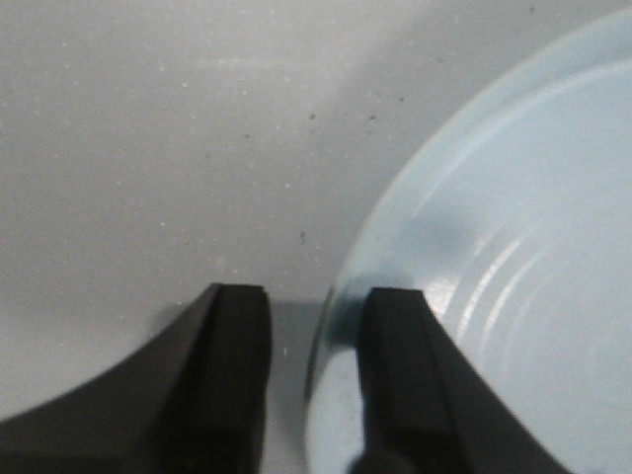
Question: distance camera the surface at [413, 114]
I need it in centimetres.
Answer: about 11.3 cm

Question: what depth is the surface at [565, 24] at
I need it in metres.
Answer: about 0.110 m

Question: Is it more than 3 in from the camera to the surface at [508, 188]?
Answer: yes

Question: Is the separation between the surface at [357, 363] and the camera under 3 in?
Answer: no

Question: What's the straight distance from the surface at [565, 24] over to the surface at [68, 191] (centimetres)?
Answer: about 11.9 cm

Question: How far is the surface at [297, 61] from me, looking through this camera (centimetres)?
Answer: about 10.8 cm

